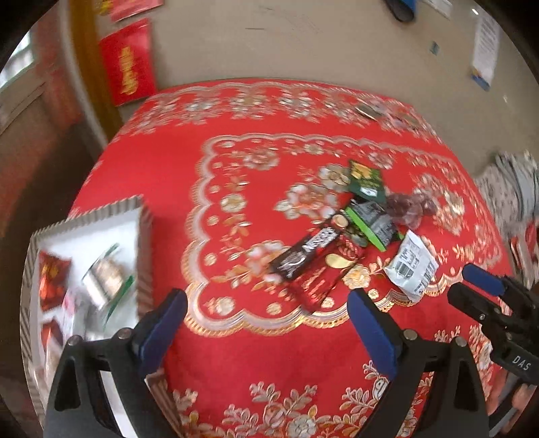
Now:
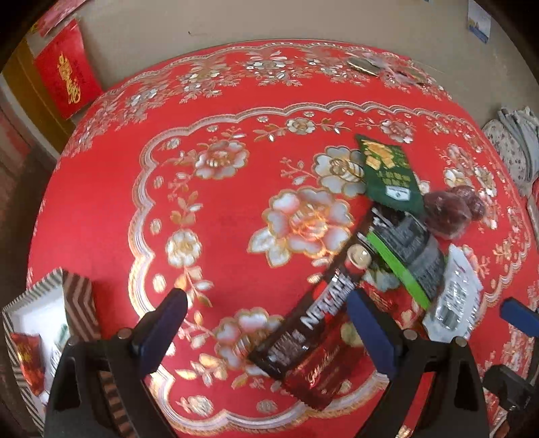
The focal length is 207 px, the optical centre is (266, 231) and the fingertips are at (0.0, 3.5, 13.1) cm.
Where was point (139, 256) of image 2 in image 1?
[200, 203]
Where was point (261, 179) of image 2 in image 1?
[285, 174]
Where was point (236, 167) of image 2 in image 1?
[271, 165]
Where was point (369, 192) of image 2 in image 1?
[350, 189]
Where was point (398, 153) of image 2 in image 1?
[376, 172]
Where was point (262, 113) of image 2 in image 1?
[289, 137]
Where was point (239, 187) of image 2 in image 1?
[271, 177]
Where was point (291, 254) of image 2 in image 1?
[300, 215]
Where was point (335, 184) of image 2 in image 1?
[330, 184]
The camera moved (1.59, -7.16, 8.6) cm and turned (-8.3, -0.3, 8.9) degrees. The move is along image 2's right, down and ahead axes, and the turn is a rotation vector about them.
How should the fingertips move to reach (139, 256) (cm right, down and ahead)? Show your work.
In image 1: (200, 203)
Lens distortion: too large to triangulate
Depth by eye ≈ 13.8 cm
Right of the camera ≈ -9.8 cm
Down from the camera ≈ 1.9 cm
From the fingertips = (right, down, depth) - fingertips = (-9.8, 1.9, 13.8) - (0.0, 3.5, 13.1) = (-9.8, -1.6, 0.7) cm
Would closing now pinch that exact spot? no
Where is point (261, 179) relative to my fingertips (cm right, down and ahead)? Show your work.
In image 1: (285, 174)
Lens distortion: small
Corrected for the turn = (285, 174) rotated by (8.3, 0.3, -8.9) degrees = (275, 138)
Disparity in y = 138 - 179 = -41 px
Pixels from centre = 138 - 231 = -93 px
Depth = (focal length · move down - pixels from centre · move ahead) / disparity = (207 · (-7.16) - (-93) · 8.6) / (-41) = (-1482.12 - (-799.8)) / (-41) = -682.32 / (-41) = 16.6 cm
Right of the camera = (x - centre x) · depth / focal length = (261 - 266) · 16.6 / 207 = -0.4 cm
Down from the camera = (y - centre y) · depth / focal length = (179 - 231) · 16.6 / 207 = -4.2 cm
From the fingertips = (right, down, depth) - fingertips = (-0.4, -4.2, 16.6) - (0.0, 3.5, 13.1) = (-0.4, -7.7, 3.5) cm
Would closing now pinch that exact spot? no
